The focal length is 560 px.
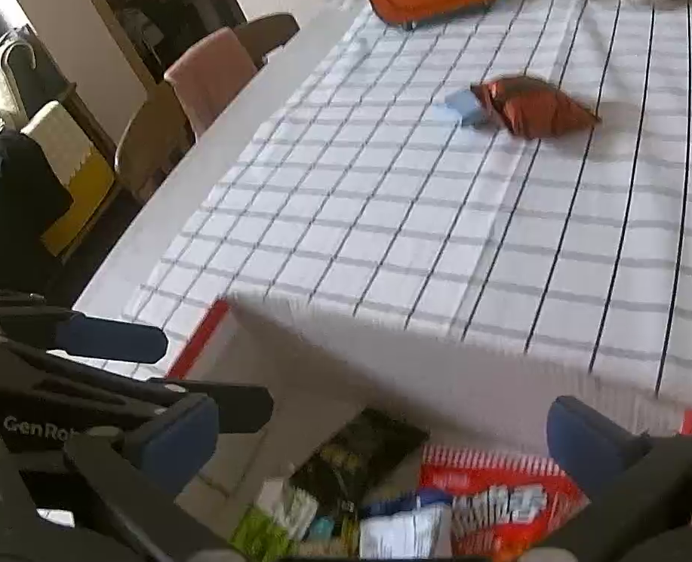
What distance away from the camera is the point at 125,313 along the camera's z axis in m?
0.56

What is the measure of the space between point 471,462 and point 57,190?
6.303 feet

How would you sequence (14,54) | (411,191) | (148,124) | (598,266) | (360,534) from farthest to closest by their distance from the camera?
(14,54)
(148,124)
(411,191)
(598,266)
(360,534)

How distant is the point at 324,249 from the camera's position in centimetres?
50.9

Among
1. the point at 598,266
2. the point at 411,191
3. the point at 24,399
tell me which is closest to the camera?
the point at 24,399

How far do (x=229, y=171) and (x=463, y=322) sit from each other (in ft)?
1.24

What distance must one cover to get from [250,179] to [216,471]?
1.192 ft

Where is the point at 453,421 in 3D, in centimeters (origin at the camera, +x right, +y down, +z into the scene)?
(6.5, 8.6, 33.0)

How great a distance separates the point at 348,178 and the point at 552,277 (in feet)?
0.81

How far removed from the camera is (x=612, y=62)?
20.90 inches

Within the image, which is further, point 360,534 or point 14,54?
point 14,54

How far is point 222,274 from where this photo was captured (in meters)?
0.54

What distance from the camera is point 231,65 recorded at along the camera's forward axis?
92.7 cm

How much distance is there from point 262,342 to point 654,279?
0.917 ft

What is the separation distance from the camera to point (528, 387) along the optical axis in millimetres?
258

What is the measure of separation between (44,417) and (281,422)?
0.921ft

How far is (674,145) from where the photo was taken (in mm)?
427

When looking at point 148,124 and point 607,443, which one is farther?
point 148,124

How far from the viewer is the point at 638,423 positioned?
0.23 meters

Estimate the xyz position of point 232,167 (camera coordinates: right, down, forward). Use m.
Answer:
(-0.138, -0.137, 0.664)

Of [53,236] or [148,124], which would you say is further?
[53,236]

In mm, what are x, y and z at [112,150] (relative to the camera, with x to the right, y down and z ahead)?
(-943, -516, 2080)

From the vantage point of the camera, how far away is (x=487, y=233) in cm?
44.7
